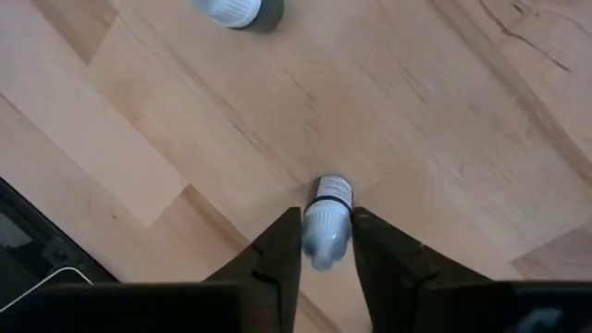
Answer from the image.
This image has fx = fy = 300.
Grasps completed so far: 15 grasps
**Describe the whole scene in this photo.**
Dark gripper fingers reach in from the bottom edge toward a small bottle with a white, pointed cap on a light wooden surface. Another small container with a white ribbed cap is partly visible at the top. A dark object and a thin pale cable show at the lower left.

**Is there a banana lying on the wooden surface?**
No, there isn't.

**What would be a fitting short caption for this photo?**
Gripper reaching over a wooden surface

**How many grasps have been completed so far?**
15 grasps

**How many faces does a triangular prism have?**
Five faces

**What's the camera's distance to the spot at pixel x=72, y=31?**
13.3 cm.

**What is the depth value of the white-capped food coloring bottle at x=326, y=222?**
9.7 cm.

